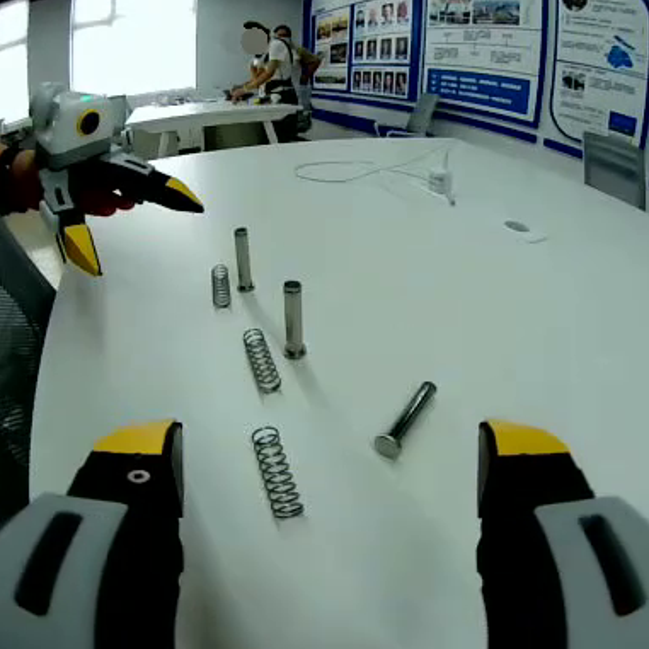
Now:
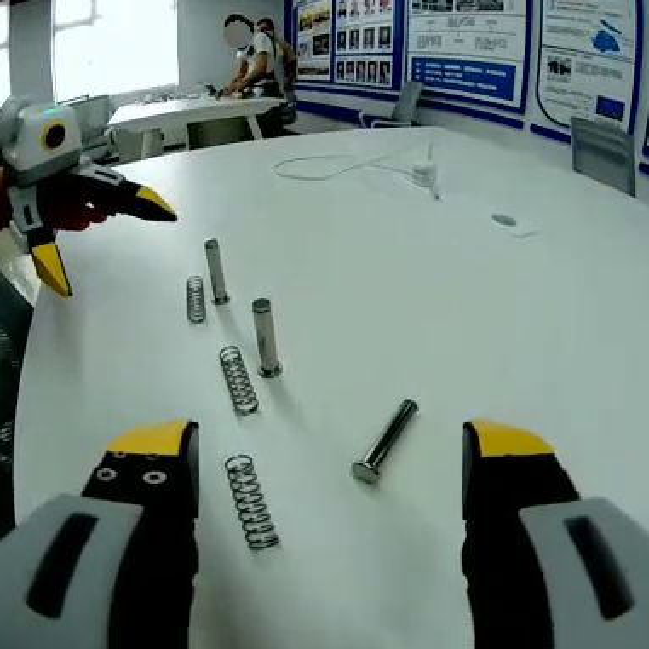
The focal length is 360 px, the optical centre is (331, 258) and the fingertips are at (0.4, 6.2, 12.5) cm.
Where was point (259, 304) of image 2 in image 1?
[290, 285]
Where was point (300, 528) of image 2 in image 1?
[322, 501]
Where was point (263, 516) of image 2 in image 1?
[288, 486]
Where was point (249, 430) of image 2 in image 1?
[271, 407]
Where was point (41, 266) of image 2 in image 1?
[72, 246]
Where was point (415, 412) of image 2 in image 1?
[434, 394]
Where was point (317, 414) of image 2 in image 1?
[339, 394]
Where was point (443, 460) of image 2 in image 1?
[458, 447]
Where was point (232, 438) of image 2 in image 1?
[255, 414]
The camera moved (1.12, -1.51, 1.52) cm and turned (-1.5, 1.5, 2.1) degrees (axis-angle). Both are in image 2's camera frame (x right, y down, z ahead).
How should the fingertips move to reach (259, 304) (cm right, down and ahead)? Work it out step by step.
Match in image 1: (290, 285)
Lens distortion: small
With the camera's turn undone = (290, 285) rotated by (1.5, -1.5, -2.1) degrees = (281, 277)
Disparity in y = 277 - 304 = -27 px
Pixels from centre = 277 - 258 = 19 px
Depth = (focal length · move down - pixels from centre · move ahead) / disparity = (360 · (-1.51) - 19 · 1.52) / (-27) = (-543.6 - 28.88) / (-27) = -572.48 / (-27) = 21.2 cm
Right of the camera = (x - centre x) · depth / focal length = (259 - 331) · 21.2 / 360 = -4.2 cm
Down from the camera = (y - centre y) · depth / focal length = (304 - 258) · 21.2 / 360 = 2.7 cm
Offset = (right, down, depth) - fingertips = (-4.2, 2.7, 21.2) - (0.4, 6.2, 12.5) = (-4.6, -3.5, 8.7) cm
Between the fingers? no
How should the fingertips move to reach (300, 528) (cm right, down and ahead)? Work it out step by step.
Match in image 1: (322, 501)
Lens distortion: too large to triangulate
Depth ≈ 14.1 cm
Right of the camera ≈ -1.5 cm
Down from the camera ≈ 13.4 cm
Offset = (right, down, depth) - fingertips = (-1.5, 13.4, 14.1) - (0.4, 6.2, 12.5) = (-1.9, 7.2, 1.6) cm
Between the fingers? no
